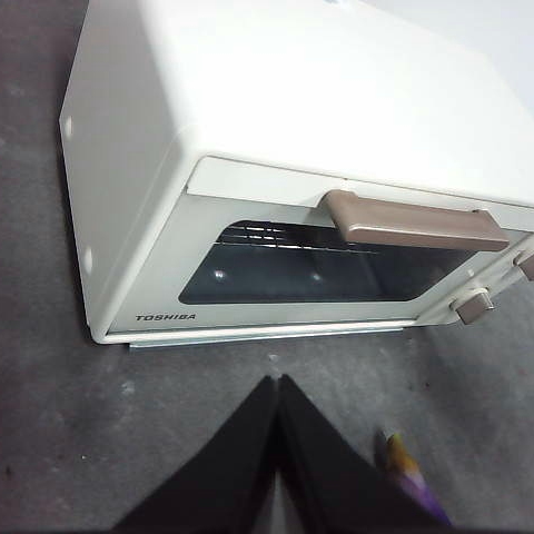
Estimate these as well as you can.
Along the tool's pointing axis, how far past the tip is the oven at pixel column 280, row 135?
[A] 14.0 cm
[B] 7.1 cm
Answer: A
